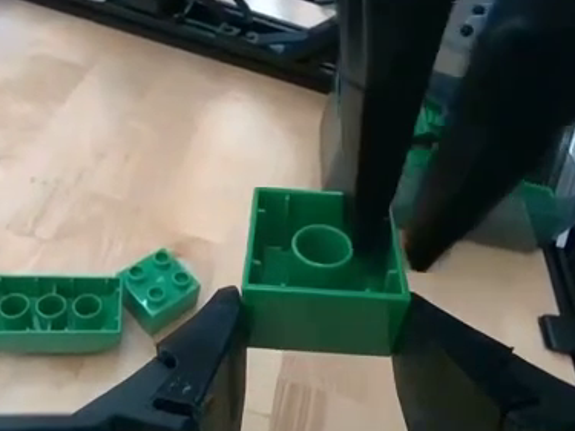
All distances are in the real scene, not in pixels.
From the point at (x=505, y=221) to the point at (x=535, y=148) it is 29.0 cm.
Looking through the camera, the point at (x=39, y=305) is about 22.5 cm away.
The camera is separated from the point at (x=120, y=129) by 35.2 cm.
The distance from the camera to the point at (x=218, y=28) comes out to 44.2 cm.
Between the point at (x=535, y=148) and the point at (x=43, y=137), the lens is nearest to the point at (x=535, y=148).
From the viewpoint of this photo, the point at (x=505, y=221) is 36.1 cm away.
